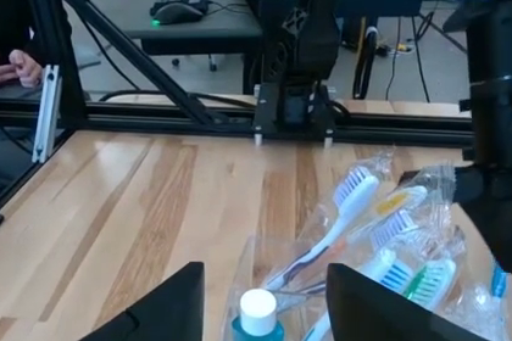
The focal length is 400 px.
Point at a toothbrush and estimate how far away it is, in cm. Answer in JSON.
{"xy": [432, 281], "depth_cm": 16.9}
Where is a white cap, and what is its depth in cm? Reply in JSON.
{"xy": [259, 301], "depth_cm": 24.6}
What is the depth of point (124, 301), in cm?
36.6
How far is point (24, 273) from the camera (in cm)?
39.4
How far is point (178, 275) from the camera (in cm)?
9.6
